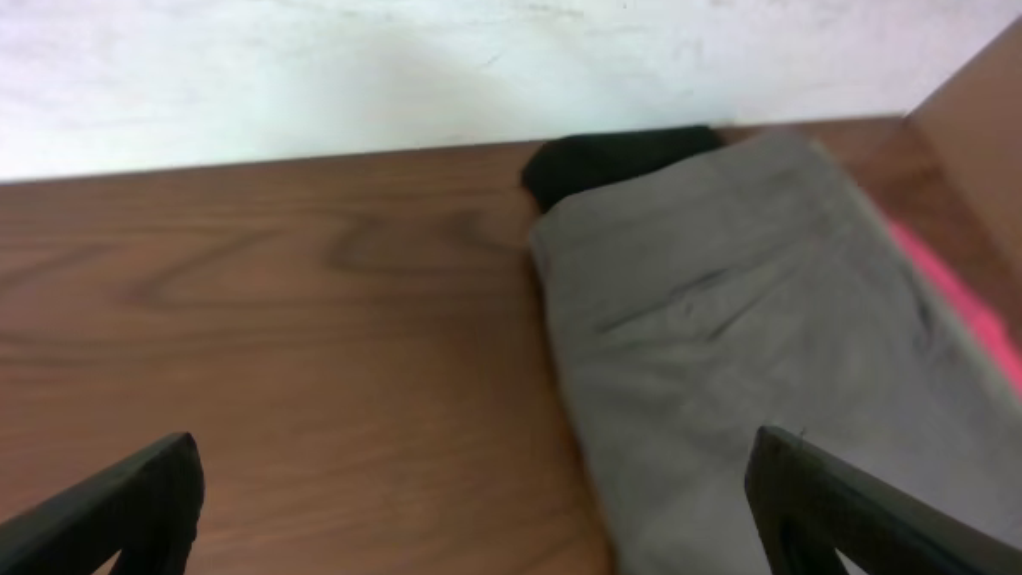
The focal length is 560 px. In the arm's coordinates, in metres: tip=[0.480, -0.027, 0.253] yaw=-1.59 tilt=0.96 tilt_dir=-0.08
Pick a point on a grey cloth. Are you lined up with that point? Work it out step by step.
Grey cloth: pixel (745, 315)
Going straight down, the gripper lands at: (434, 563)
Offset right in the image: about 0.193 m
Offset up in the image: about 0.139 m
Image right, in the arm's axes = (cos(yaw), sin(yaw)) = (cos(-1.59), sin(-1.59)) = (-0.019, -1.000)
Image up, in the arm's axes = (-sin(yaw), cos(yaw)) = (1.000, -0.019)
Move = offset right * image right + offset up * image up = 0.193 * (-0.019, -1.000) + 0.139 * (1.000, -0.019) = (0.135, -0.196) m
Goal = tip + move = (0.480, -0.027) + (0.135, -0.196) = (0.615, -0.223) m
Distance to move = sqrt(0.135^2 + (-0.196)^2) = 0.238 m
Lined up (within 0.02 m)? 0.238 >= 0.02, so no
